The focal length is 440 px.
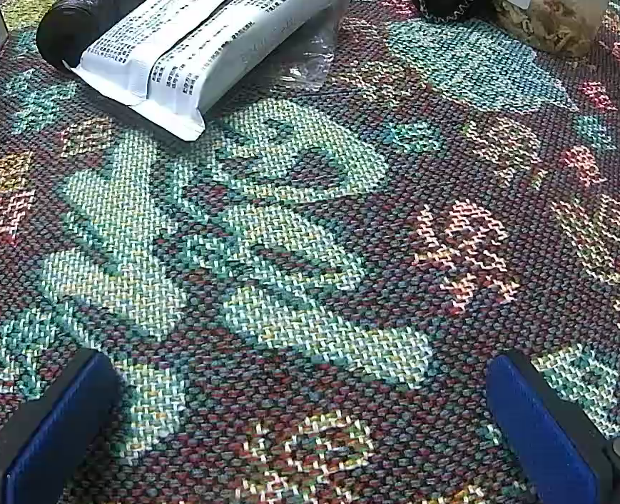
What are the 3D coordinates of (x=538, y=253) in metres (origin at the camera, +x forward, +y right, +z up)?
(0.131, 0.075, -0.001)

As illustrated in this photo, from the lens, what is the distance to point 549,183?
0.483ft

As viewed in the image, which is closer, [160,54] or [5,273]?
[5,273]

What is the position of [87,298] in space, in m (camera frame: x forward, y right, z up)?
(0.116, -0.065, -0.014)

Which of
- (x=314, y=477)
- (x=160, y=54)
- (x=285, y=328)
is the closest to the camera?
(x=314, y=477)

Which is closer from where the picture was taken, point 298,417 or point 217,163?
point 298,417

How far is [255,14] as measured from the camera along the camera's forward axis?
0.152 metres

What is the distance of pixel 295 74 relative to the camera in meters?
0.176

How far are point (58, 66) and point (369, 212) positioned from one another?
6.49 inches

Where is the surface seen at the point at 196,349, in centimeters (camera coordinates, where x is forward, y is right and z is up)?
(11.1, -3.0, -2.6)

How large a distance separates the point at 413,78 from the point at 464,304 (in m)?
0.108

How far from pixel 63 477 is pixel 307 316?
2.91 inches

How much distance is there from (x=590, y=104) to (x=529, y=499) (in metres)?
0.181

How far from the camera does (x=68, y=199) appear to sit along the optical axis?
0.137 m

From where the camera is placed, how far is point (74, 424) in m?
0.080

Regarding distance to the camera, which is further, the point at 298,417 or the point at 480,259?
the point at 480,259

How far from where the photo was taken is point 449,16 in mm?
206

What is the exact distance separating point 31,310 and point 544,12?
26.7cm

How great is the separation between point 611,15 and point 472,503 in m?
0.356

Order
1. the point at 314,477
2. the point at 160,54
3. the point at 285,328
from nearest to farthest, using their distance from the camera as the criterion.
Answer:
the point at 314,477
the point at 285,328
the point at 160,54

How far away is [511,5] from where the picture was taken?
195 mm

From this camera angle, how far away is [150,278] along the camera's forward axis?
0.397 ft

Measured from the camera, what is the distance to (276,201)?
13.9 cm
